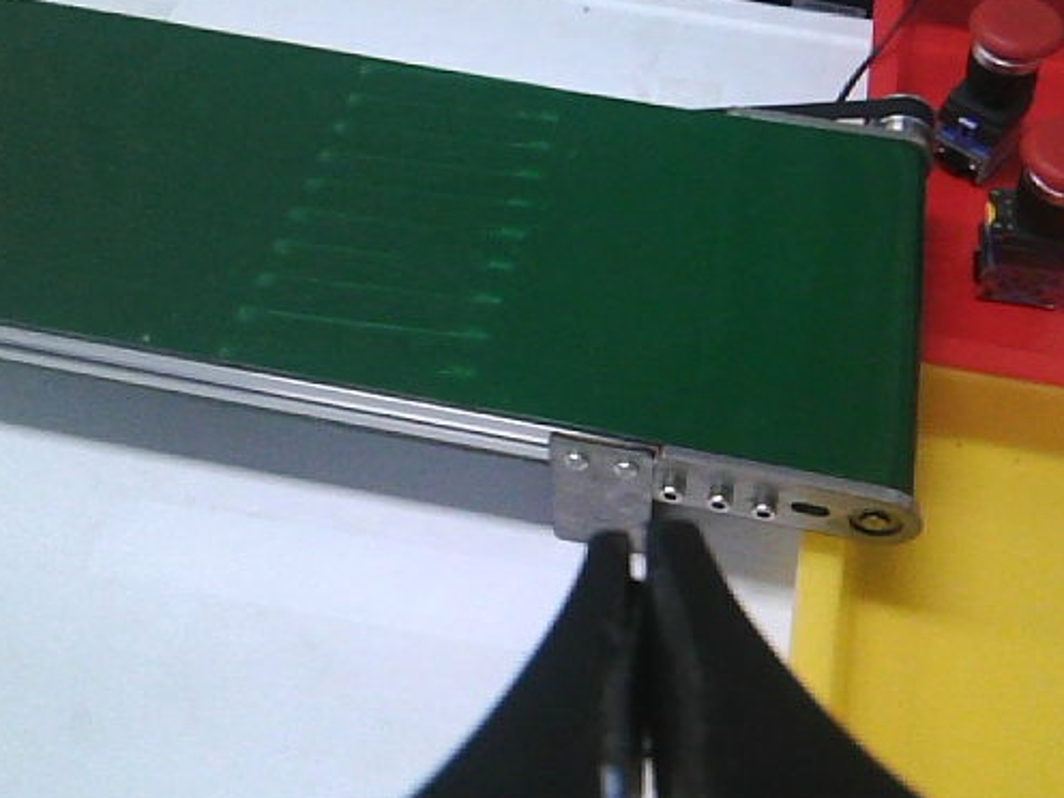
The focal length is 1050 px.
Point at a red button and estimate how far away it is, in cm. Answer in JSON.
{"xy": [1015, 26], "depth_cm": 43.2}
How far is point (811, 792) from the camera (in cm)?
6.7
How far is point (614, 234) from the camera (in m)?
0.37
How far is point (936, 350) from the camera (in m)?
0.39
